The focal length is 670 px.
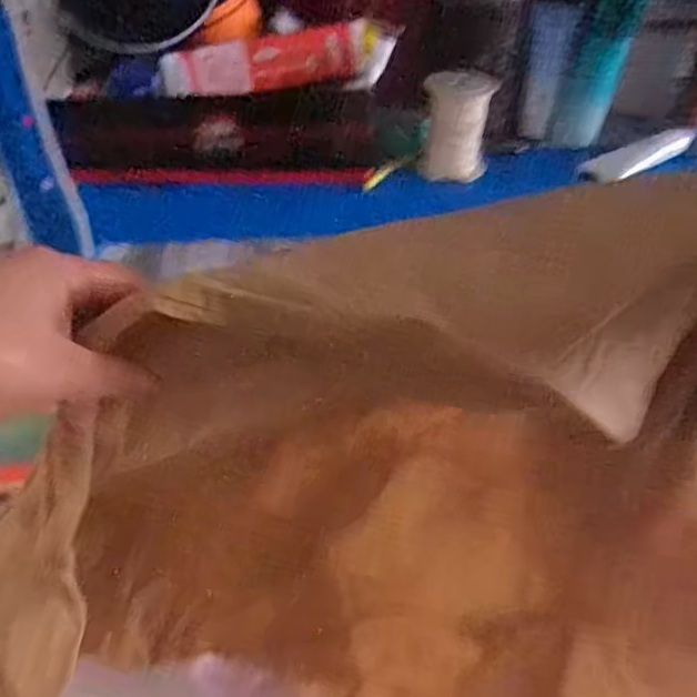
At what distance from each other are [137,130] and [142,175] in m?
0.043

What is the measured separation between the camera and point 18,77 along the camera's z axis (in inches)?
20.81

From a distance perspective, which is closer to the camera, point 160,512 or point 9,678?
point 9,678

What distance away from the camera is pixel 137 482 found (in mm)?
612

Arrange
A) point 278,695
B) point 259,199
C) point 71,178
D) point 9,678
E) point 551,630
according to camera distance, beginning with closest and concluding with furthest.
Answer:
point 9,678 < point 551,630 < point 71,178 < point 259,199 < point 278,695

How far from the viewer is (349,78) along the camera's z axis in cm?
60.5

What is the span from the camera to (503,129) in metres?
0.716

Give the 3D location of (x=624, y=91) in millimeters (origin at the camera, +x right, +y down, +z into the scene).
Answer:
(324, -302, 787)

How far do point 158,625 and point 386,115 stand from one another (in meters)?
0.552

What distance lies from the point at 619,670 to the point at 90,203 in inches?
22.59

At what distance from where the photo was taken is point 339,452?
1.737 feet

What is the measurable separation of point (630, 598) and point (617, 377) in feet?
0.733

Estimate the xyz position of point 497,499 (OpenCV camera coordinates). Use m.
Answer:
(0.097, 0.098, 0.435)

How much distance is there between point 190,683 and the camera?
4.075 feet

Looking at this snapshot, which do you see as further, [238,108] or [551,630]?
[238,108]

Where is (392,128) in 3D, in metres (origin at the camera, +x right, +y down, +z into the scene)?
(0.046, -0.229, 0.697)

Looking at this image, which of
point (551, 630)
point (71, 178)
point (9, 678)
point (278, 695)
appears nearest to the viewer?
point (9, 678)

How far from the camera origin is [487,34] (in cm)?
65.4

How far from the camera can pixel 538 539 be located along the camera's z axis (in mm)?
421

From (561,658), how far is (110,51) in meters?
0.603

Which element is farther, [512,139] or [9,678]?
[512,139]

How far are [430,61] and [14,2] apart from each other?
0.372 metres

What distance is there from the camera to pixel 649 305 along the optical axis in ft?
0.886
